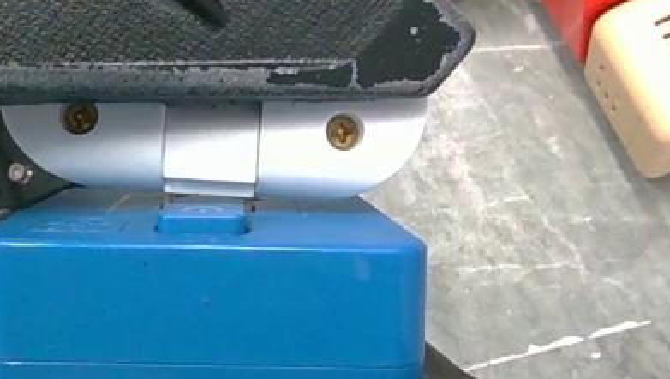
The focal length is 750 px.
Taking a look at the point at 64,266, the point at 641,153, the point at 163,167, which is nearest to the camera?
the point at 64,266

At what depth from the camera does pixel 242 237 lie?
0.320ft

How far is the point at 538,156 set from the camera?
1.155 ft

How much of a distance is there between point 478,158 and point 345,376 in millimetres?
273

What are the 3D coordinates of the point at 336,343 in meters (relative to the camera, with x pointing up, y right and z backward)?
(-0.020, 0.000, -0.094)

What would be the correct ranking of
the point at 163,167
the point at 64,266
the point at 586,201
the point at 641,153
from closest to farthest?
the point at 64,266 < the point at 163,167 < the point at 641,153 < the point at 586,201

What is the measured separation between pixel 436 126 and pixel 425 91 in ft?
0.84

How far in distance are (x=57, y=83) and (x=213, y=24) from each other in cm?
2.3

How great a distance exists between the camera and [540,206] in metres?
0.35

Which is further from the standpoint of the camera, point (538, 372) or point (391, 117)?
point (538, 372)

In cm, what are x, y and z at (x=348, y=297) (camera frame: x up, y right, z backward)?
(-1.4, 0.1, -9.4)

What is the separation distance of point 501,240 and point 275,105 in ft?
0.82

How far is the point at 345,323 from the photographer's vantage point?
0.09 m

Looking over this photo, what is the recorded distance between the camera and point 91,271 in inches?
3.51

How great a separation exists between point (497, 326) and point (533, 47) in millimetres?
131

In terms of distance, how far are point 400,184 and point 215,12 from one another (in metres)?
0.26

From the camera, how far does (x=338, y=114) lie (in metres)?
0.12

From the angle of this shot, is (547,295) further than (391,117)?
Yes

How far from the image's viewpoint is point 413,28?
0.11 metres

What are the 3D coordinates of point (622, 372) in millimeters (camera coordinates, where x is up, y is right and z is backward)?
(-77, 119, -324)

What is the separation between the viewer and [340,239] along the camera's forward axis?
0.10 meters

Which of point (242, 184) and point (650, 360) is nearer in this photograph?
point (242, 184)

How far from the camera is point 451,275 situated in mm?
347
